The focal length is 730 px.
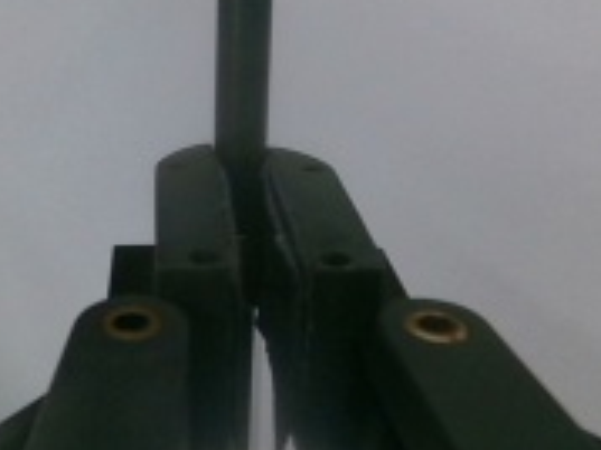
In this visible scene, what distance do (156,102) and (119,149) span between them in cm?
2.7

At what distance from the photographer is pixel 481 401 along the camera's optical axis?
64mm

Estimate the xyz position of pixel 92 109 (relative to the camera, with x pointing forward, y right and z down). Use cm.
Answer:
(27.9, -8.3, -4.6)

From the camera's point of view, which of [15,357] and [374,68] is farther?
[374,68]

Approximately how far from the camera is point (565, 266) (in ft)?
0.79

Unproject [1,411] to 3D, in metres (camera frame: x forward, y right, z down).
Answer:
(0.209, -0.088, 0.055)

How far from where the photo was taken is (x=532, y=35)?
0.30 m

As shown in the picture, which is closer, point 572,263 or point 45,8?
point 572,263

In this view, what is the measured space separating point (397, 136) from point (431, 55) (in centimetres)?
4.6

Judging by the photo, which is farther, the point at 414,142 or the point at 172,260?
the point at 414,142

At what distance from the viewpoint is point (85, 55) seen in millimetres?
297

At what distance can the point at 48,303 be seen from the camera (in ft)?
0.75

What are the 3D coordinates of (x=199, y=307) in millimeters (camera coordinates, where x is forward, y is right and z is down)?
(76, -11, 9)

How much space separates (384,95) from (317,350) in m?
0.22

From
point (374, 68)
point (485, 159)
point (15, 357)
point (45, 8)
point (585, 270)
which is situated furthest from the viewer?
point (45, 8)

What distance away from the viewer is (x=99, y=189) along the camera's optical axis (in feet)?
0.84

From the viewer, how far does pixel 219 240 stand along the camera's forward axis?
8.1 cm

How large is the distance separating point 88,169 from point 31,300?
5.6cm

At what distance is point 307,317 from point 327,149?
0.20 metres

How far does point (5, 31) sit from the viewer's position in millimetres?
306

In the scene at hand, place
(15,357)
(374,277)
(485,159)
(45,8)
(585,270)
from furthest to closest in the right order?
(45,8), (485,159), (585,270), (15,357), (374,277)

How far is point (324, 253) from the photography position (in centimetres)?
7.8

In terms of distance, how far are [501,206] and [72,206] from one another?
0.15 meters
